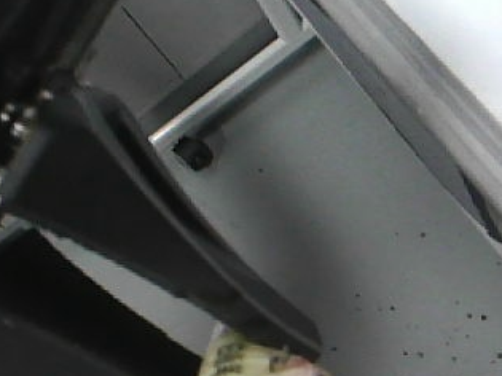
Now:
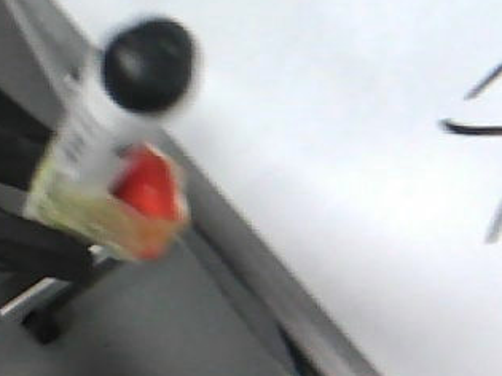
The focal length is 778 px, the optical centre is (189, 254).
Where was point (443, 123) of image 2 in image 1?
out of view
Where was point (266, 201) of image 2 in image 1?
[447, 5]
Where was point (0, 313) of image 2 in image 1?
[151, 140]
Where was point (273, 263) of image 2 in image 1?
[453, 90]
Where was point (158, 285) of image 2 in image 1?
[314, 104]
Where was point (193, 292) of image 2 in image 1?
[353, 109]
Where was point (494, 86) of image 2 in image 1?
out of view
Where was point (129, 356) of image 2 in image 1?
[285, 180]
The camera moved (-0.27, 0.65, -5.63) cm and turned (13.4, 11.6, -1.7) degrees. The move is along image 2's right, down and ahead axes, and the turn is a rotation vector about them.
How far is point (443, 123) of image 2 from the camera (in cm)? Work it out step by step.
Match in image 1: out of view, so can't triangulate
Estimated depth ≈ 25.7 cm
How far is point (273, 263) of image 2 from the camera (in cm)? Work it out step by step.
Match in image 1: (453, 90)
Lens distortion: small
With the camera's turn undone = (453, 90) rotated by (-13.4, -11.6, 1.7) degrees = (284, 283)
Shift in y = 283 − 263 = 20 px
Pixels from centre = 283 − 254 = 29 px
Depth = (focal length × move down − pixels from centre × move ahead) ÷ shift = (778 × 0.65 − 29 × (-5.63)) ÷ 20 = (505.7 − (-163.27)) ÷ 20 = 668.97 ÷ 20 = 33.4 cm
